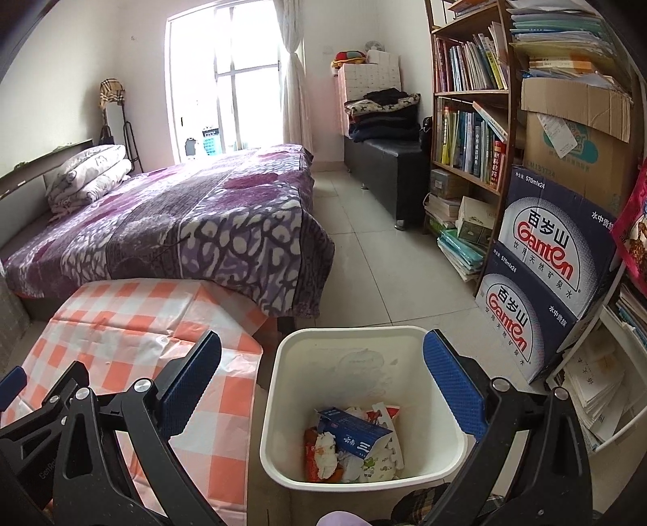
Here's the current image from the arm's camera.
camera-to-surface at (431,427) distance: 275 millimeters
the surface at (506,353) distance to camera: 543 millimeters
d(the surface at (425,382), the surface at (352,406)): 197 millimeters
the surface at (274,431) depth (from camera): 230 millimeters
